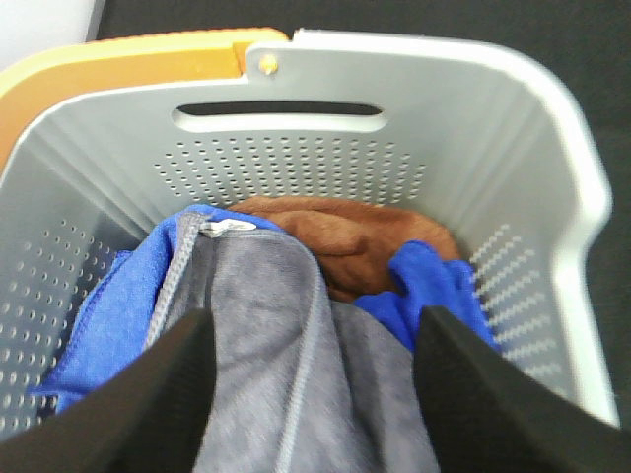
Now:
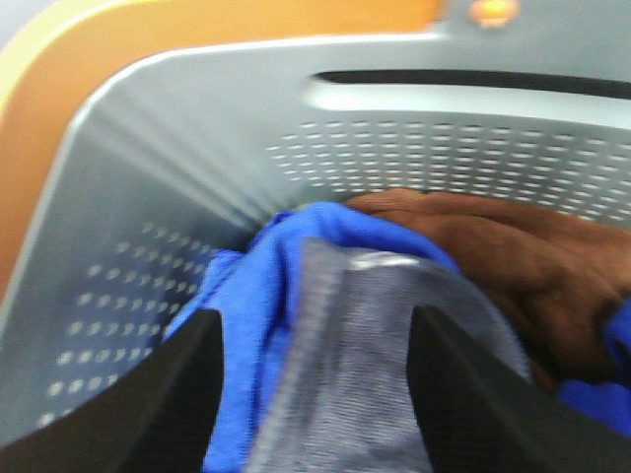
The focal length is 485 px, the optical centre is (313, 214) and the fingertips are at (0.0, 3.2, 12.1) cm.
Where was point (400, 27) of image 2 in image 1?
[224, 75]
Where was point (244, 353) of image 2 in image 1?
[139, 304]
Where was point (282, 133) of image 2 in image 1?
[162, 152]
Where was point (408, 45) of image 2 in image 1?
[230, 87]
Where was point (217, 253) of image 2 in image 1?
[117, 254]
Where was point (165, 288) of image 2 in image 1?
[77, 274]
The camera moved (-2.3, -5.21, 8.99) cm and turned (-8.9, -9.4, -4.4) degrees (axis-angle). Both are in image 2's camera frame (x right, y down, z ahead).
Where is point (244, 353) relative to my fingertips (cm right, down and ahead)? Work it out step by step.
In image 1: (139, 304)
Lens distortion: small
Without the rotation = (139, 304) rotated by (8.9, 9.4, 4.4) degrees = (223, 216)
Disparity in y = 216 - 353 = -137 px
Pixels from centre = 216 - 214 = 2 px
Depth = (focal length * move down - pixels from centre * move ahead) / disparity = (485 * (-5.21) - 2 * 8.99) / (-137) = (-2526.85 - 17.98) / (-137) = -2544.83 / (-137) = 18.6 cm
Right of the camera = (x - centre x) * depth / focal length = (244 - 313) * 18.6 / 485 = -2.6 cm
Down from the camera = (y - centre y) * depth / focal length = (353 - 214) * 18.6 / 485 = 5.3 cm
From the fingertips = (right, down, depth) - fingertips = (-2.6, 5.3, 18.6) - (0.0, 3.2, 12.1) = (-2.6, 2.1, 6.5) cm
Would the fingertips close on that exact spot? no
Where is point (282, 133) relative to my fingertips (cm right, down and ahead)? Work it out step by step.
In image 1: (162, 152)
Lens distortion: small
Without the rotation = (162, 152) rotated by (8.9, 9.4, 4.4) degrees = (250, 68)
Disparity in y = 68 - 133 = -65 px
Pixels from centre = 68 - 214 = -146 px
Depth = (focal length * move down - pixels from centre * move ahead) / disparity = (485 * (-5.21) - (-146) * 8.99) / (-65) = (-2526.85 - (-1312.54)) / (-65) = -1214.31 / (-65) = 18.7 cm
Right of the camera = (x - centre x) * depth / focal length = (282 - 313) * 18.7 / 485 = -1.2 cm
Down from the camera = (y - centre y) * depth / focal length = (133 - 214) * 18.7 / 485 = -3.1 cm
From the fingertips = (right, down, depth) - fingertips = (-1.2, -3.1, 18.7) - (0.0, 3.2, 12.1) = (-1.2, -6.3, 6.6) cm
Would the fingertips close on that exact spot? no
